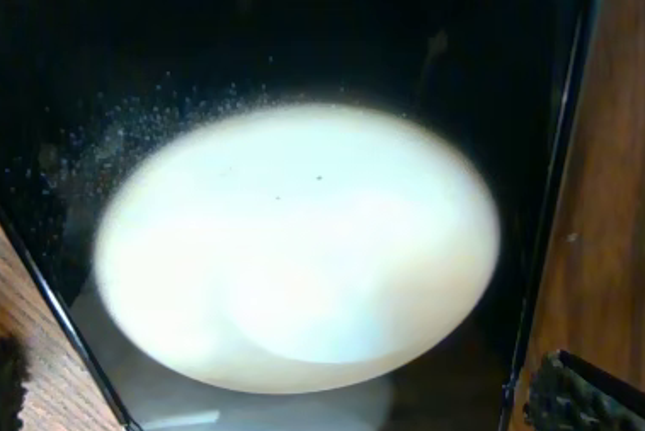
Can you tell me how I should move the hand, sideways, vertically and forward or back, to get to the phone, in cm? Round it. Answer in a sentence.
The TCP reaches the phone after a tool-frame translation of 0 centimeters left, 5 centimeters up and 1 centimeter back.
